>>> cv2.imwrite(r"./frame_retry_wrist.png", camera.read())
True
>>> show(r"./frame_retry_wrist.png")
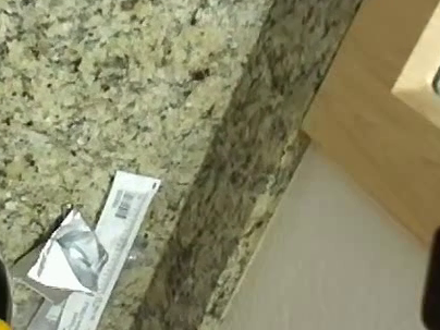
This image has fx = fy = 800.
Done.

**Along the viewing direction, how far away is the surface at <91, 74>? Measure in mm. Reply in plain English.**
That's 526 millimeters.

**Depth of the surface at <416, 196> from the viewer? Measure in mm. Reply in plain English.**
Around 426 millimeters.

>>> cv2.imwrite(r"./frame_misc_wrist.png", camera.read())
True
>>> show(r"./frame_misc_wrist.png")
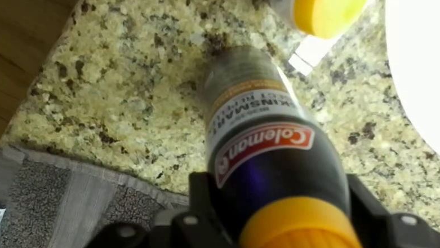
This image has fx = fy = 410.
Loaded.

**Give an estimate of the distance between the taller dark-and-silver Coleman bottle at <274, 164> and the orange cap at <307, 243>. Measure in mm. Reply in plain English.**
Around 34 millimeters, point to point.

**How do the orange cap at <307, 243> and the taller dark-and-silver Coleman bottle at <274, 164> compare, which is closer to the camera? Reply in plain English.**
That would be the orange cap.

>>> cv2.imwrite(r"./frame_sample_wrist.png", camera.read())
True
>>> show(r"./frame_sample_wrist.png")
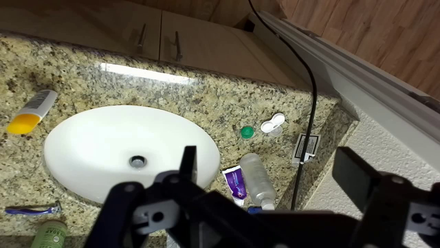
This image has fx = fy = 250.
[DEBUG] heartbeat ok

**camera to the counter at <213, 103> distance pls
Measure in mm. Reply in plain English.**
Somewhere near 549 millimeters.

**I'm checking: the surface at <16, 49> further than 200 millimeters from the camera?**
Yes

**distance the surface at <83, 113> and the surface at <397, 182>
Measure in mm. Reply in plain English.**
They're about 544 millimeters apart.

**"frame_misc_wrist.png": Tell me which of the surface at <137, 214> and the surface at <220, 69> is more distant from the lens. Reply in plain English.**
Looks like the surface at <137, 214>.

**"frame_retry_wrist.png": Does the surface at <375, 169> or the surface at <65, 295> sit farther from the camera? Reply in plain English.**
The surface at <65, 295> is deeper.

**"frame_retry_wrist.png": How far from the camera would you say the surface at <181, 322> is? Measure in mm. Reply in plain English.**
Close to 613 millimeters.

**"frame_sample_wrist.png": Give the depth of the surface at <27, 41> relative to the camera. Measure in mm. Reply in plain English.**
Estimated at 420 millimeters.

